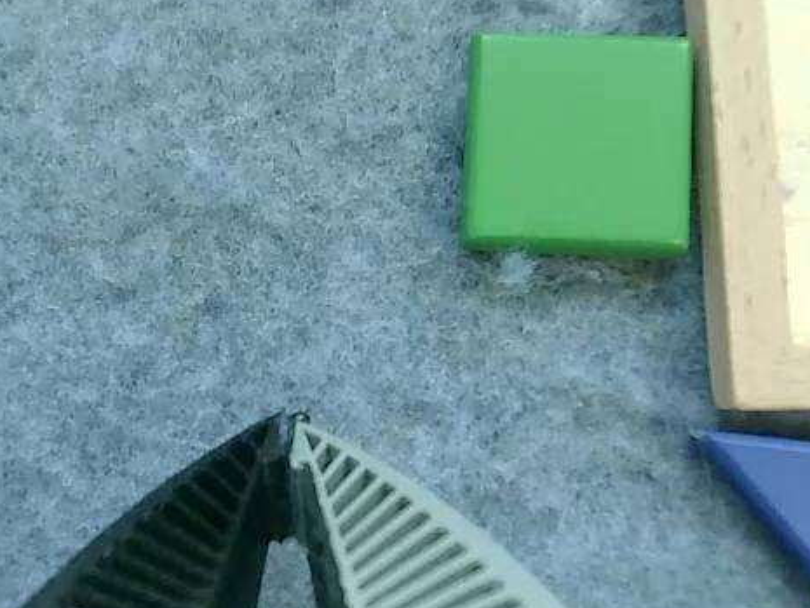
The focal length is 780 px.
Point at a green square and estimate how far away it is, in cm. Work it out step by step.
Location: (579, 140)
Opposite edges: (467, 141), (690, 148)
Apparent size = sqrt((690 - 467)^2 + (148 - 141)^2) = 223 px
Physical size: about 3.4 cm
Distance from the camera = focal length * physical size / apparent size = 780 * 3.4 / 223 = 11.9 cm
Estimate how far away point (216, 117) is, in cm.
13.7
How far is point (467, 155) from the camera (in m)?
0.126
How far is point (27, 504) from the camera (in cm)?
13.3
